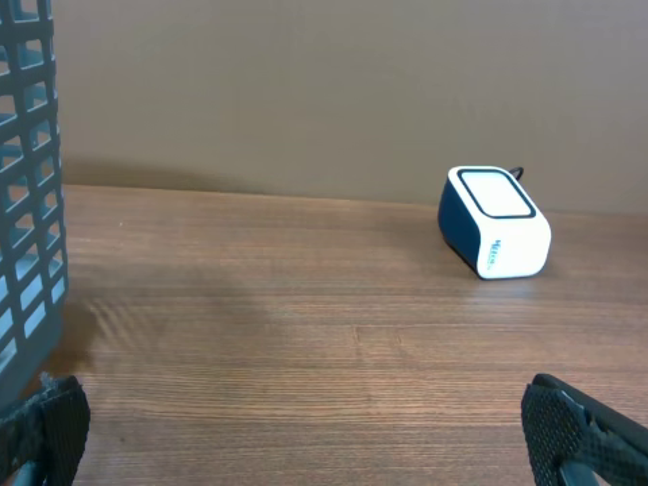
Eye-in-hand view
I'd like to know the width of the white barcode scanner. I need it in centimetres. 11.8 centimetres
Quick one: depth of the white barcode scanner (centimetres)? 45.8 centimetres
